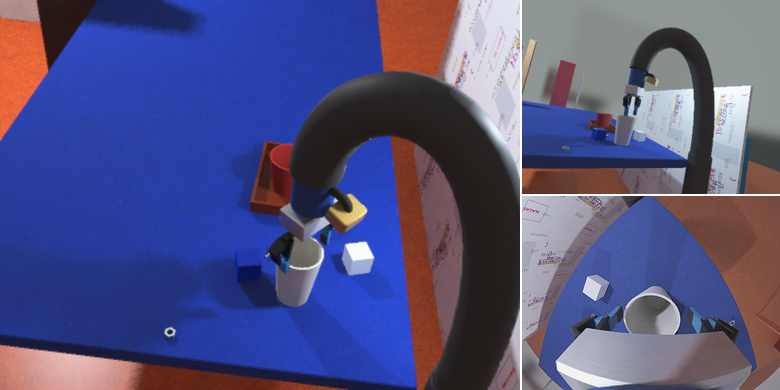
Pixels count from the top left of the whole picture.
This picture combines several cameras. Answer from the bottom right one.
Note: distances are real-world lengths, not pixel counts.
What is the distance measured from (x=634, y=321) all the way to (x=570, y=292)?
243 mm

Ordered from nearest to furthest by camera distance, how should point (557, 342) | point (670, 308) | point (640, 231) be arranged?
point (670, 308) → point (640, 231) → point (557, 342)

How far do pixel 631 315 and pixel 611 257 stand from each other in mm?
149

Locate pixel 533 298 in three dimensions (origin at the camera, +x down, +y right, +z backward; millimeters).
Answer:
(38, -837, -487)

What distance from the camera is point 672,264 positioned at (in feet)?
0.77

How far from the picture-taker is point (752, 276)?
0.83 m

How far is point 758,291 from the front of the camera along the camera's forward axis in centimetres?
85.7

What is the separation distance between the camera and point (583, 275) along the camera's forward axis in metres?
0.26

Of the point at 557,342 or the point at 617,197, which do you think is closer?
the point at 557,342

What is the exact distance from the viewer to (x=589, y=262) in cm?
25.2

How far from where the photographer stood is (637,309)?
209mm

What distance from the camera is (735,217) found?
70.7 centimetres

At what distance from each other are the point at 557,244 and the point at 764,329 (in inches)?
91.82

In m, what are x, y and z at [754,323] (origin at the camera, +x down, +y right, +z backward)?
(0.395, 1.315, -0.952)

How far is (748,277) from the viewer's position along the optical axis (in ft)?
2.76

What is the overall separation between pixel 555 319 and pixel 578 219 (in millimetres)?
472

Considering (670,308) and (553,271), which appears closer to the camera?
(670,308)
